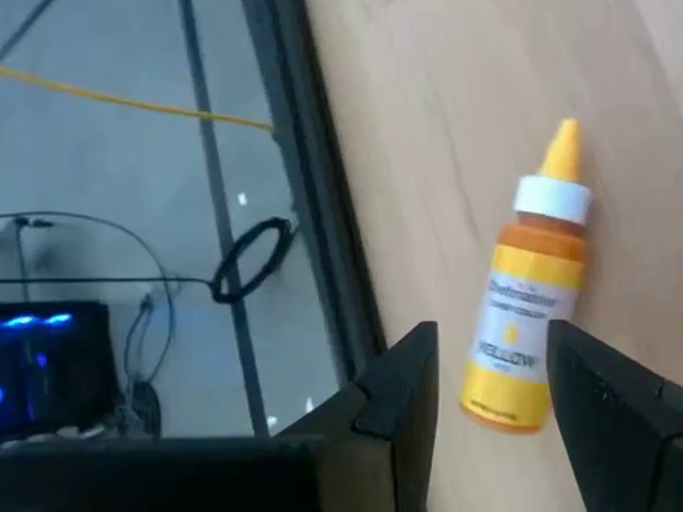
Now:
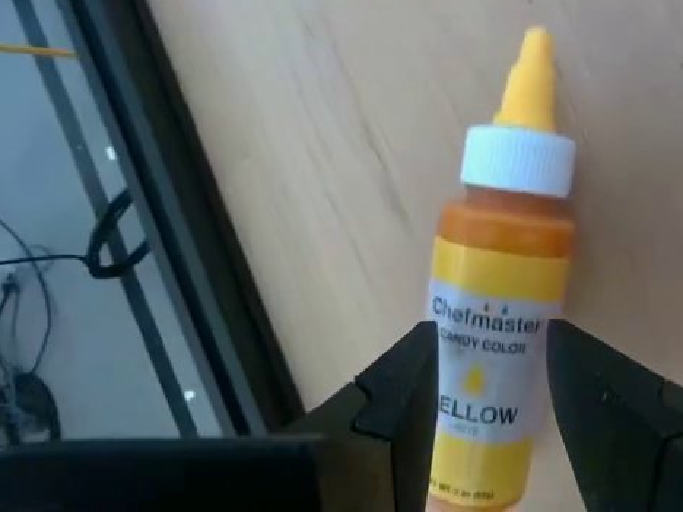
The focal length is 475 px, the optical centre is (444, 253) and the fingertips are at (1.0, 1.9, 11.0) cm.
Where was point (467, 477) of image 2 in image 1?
[499, 401]
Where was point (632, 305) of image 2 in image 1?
[630, 305]
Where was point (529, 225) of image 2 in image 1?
[555, 238]
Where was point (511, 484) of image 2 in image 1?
[531, 413]
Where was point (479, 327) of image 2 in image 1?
[514, 298]
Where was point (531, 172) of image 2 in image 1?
[560, 206]
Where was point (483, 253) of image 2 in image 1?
[524, 252]
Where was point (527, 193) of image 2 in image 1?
[556, 218]
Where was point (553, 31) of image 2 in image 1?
[583, 122]
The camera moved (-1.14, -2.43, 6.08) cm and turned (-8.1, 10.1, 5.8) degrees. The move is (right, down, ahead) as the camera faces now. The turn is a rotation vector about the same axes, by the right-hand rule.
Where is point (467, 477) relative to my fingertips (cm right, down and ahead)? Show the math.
Match in image 1: (499, 401)
Lens distortion: small
Corrected for the turn = (499, 401) rotated by (8.1, -10.1, -5.8) degrees = (425, 327)
Parallax in y = 327 − 477 = -150 px
Pixels from centre = 327 − 253 = 74 px
Depth = (focal length × move down − pixels from centre × move ahead) ÷ parallax = (475 × (-2.43) − 74 × 6.08) ÷ (-150) = (-1154.25 − 449.92) ÷ (-150) = -1604.17 ÷ (-150) = 10.7 cm
Right of the camera = (x − centre x) × depth ÷ focal length = (467 − 444) × 10.7 ÷ 475 = 0.5 cm
Down from the camera = (y − centre y) × depth ÷ focal length = (477 − 253) × 10.7 ÷ 475 = 5.0 cm
Offset = (right, down, depth) − fingertips = (0.5, 5.0, 10.7) − (1.0, 1.9, 11.0) = (-0.5, 3.1, -0.3) cm
Between the fingers? no
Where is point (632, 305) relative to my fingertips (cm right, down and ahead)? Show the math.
Match in image 1: (630, 305)
Lens distortion: small
Corrected for the turn = (630, 305) rotated by (8.1, -10.1, -5.8) degrees = (539, 223)
Parallax in x = 539 − 632 = -93 px
Pixels from centre = 539 − 444 = 95 px
Depth = (focal length × move right − pixels from centre × move ahead) ÷ parallax = (475 × (-1.14) − 95 × 6.08) ÷ (-93) = (-541.5 − 577.6) ÷ (-93) = -1119.1 ÷ (-93) = 12.0 cm
Right of the camera = (x − centre x) × depth ÷ focal length = (632 − 444) × 12.0 ÷ 475 = 4.7 cm
Down from the camera = (y − centre y) × depth ÷ focal length = (305 − 253) × 12.0 ÷ 475 = 1.3 cm
Offset = (right, down, depth) − fingertips = (4.7, 1.3, 12.0) − (1.0, 1.9, 11.0) = (3.7, -0.6, 1.0) cm
Between the fingers? maybe
